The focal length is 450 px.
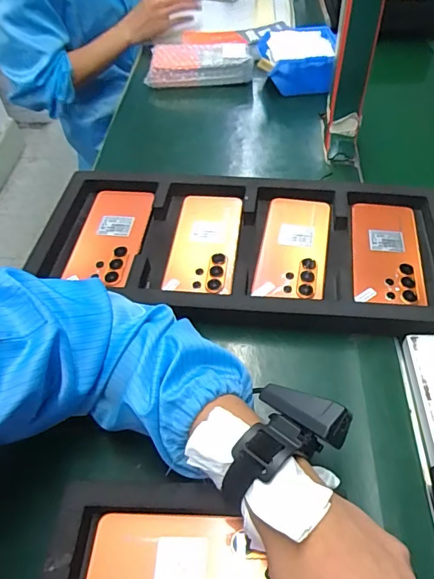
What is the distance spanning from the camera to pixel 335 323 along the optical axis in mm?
459

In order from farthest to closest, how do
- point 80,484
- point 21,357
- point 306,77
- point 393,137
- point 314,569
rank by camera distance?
point 393,137
point 306,77
point 80,484
point 21,357
point 314,569

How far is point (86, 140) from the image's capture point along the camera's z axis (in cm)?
110.4

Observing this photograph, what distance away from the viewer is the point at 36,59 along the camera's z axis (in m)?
0.861

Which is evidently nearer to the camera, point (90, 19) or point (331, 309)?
point (331, 309)

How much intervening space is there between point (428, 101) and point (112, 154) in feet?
2.511

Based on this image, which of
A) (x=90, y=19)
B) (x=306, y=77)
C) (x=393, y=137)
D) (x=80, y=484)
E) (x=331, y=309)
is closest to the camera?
(x=80, y=484)

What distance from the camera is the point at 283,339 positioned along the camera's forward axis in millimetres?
475

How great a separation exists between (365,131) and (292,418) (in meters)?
0.970

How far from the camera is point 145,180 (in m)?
0.608

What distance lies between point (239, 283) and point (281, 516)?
257 millimetres

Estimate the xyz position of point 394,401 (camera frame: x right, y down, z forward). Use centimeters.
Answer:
(17.2, 10.8, 41.8)

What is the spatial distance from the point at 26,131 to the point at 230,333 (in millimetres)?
2040

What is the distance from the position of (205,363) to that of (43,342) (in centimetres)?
12.3

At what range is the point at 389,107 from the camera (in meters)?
1.050

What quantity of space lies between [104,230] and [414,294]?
372mm

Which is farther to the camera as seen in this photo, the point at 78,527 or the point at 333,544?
the point at 78,527

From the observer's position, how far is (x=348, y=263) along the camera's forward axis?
51.1 centimetres

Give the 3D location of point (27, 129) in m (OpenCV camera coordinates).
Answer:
(-0.859, -0.727, 2.159)

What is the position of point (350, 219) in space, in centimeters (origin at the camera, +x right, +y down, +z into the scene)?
(16.7, -8.7, 55.4)

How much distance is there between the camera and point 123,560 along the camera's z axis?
33.0 centimetres

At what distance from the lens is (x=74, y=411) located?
0.389m

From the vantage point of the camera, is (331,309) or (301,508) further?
(331,309)
